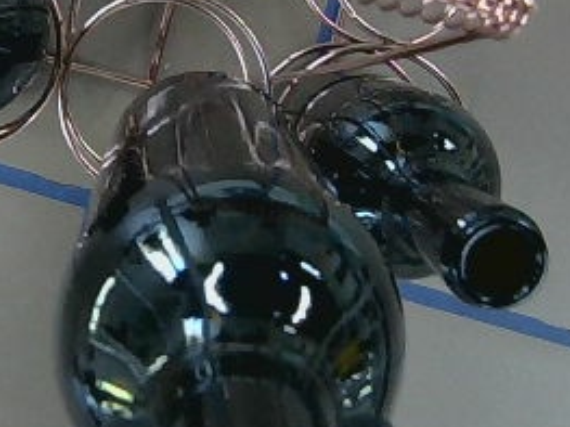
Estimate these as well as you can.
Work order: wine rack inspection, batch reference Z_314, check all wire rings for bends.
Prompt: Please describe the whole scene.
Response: Dark, shiny bottles are seen close up, with copper-coloured wire rings around and behind them. The one on the right has its open mouth showing. They are against a plain greyish surface crossed by blue lines.

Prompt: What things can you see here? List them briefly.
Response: Dark glossy bottles, a copper-coloured wire rack, blue lines

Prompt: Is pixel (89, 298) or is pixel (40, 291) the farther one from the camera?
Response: pixel (40, 291)

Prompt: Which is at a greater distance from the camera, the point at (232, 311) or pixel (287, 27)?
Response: pixel (287, 27)

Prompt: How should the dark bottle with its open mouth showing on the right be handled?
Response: Grip it gently but firmly around its body, and ease it clear of the wire rings without knocking it.

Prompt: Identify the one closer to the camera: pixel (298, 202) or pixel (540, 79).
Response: pixel (298, 202)

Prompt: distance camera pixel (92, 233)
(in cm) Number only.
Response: 21.1

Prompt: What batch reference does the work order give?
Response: Z_314

